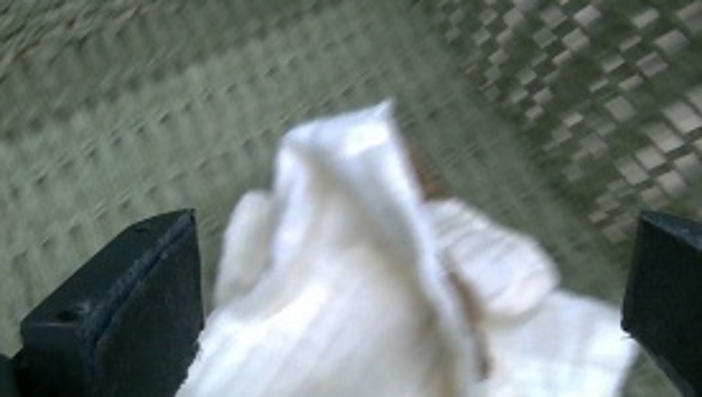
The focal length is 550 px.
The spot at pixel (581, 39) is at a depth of 173 millimetres.
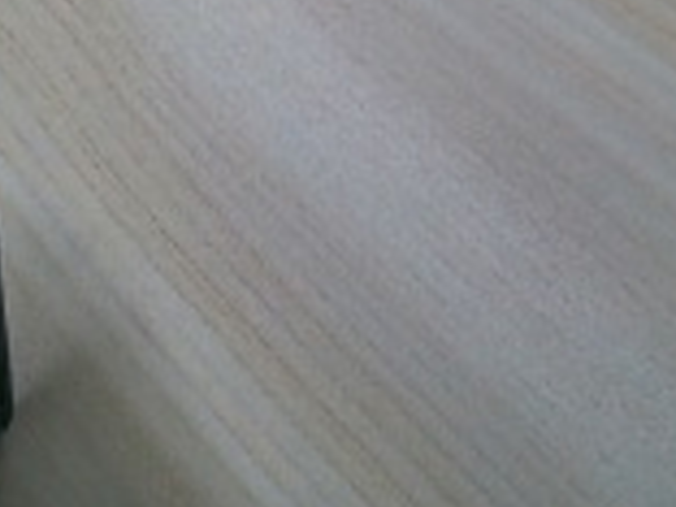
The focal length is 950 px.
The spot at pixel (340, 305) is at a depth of 103 millimetres.
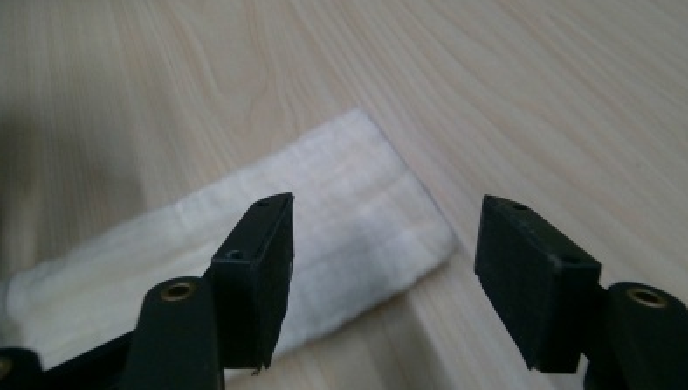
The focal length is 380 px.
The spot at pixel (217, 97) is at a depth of 201 millimetres.
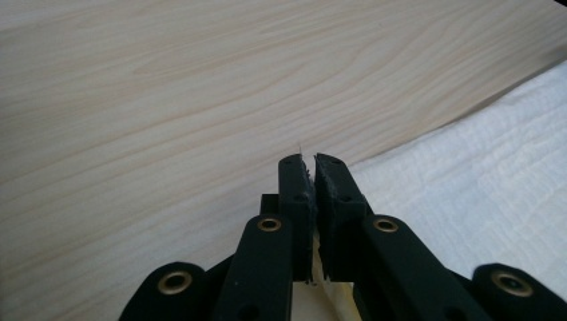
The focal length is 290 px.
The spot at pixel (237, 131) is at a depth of 174 millimetres.
